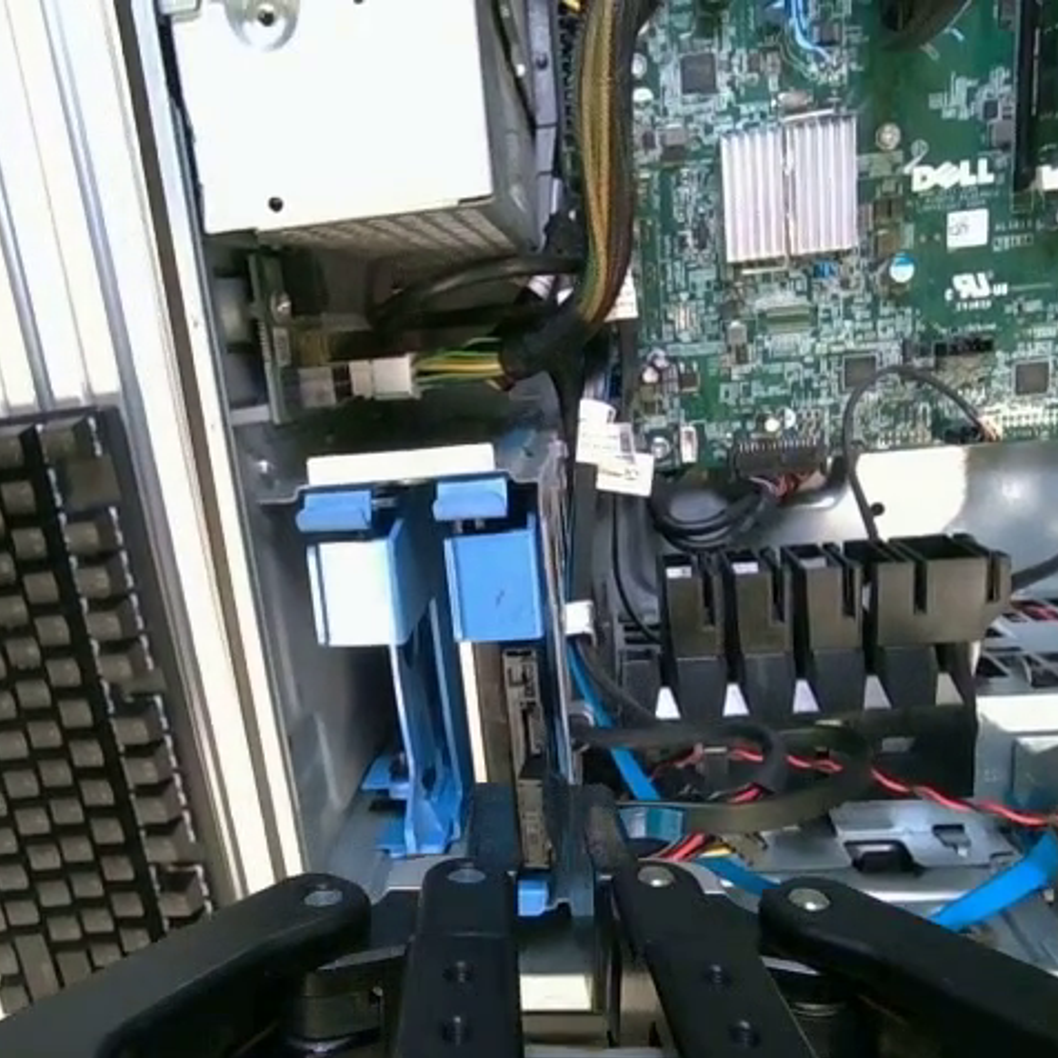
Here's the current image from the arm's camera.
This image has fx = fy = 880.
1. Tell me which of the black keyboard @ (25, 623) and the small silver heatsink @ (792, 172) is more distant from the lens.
the black keyboard
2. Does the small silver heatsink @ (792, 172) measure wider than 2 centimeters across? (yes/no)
yes
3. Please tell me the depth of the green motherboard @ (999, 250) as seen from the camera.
30.0 centimeters
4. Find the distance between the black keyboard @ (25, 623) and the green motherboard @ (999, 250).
40.7 centimeters
